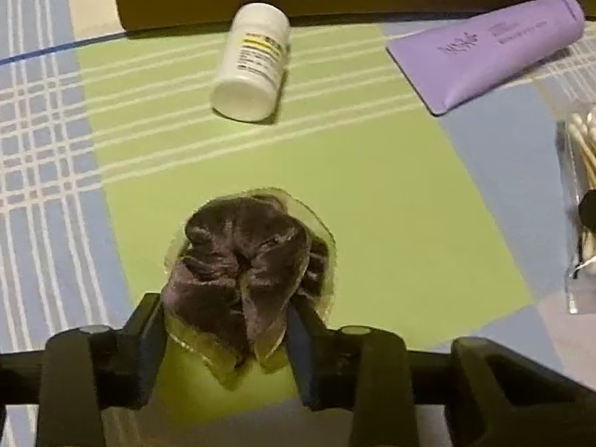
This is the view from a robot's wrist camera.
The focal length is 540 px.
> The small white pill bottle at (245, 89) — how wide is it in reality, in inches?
1 inch, roughly.
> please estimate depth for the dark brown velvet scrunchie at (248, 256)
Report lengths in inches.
About 6 inches.
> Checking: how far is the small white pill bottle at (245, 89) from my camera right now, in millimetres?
The camera is 206 millimetres from the small white pill bottle at (245, 89).
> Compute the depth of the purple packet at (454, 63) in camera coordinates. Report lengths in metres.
Its depth is about 0.24 metres.
